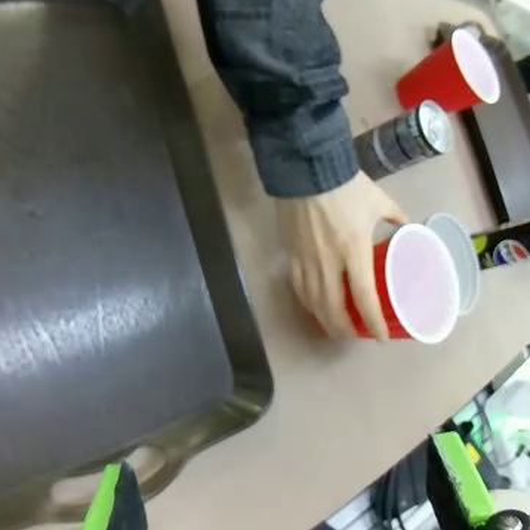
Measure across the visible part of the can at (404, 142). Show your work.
True size: about 4.8 cm
Opposite edges: (393, 119), (414, 163)
Size in the image = sqrt((414 - 393)^2 + (163 - 119)^2) = 49 px
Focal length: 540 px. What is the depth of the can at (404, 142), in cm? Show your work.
Distance from the camera = focal length * true size / size in the image = 540 * 4.8 / 49 = 52.9 cm
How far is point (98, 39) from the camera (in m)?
0.420
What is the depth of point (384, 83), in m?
0.660
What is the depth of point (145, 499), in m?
0.365
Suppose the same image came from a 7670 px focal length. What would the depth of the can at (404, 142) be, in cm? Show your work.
Distance from the camera = focal length * true size / size in the image = 7670 * 4.8 / 49 = 751.3 cm
